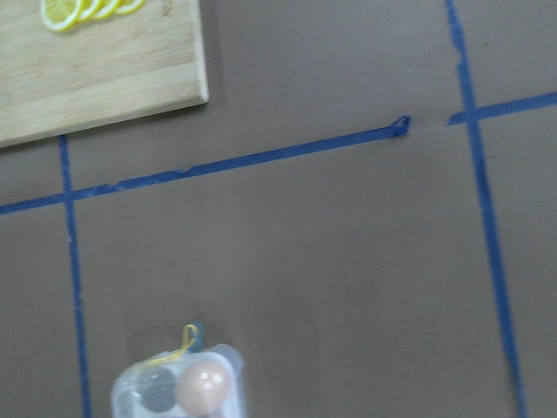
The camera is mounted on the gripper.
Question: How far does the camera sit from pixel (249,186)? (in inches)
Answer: 15.0 inches.

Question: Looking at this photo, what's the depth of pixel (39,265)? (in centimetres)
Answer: 42.3 centimetres.

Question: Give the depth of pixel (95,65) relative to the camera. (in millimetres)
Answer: 407 millimetres.

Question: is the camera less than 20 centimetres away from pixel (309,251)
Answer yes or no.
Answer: No.

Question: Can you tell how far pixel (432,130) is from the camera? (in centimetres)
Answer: 34.9 centimetres.

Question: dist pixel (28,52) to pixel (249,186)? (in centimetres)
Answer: 28.1 centimetres.

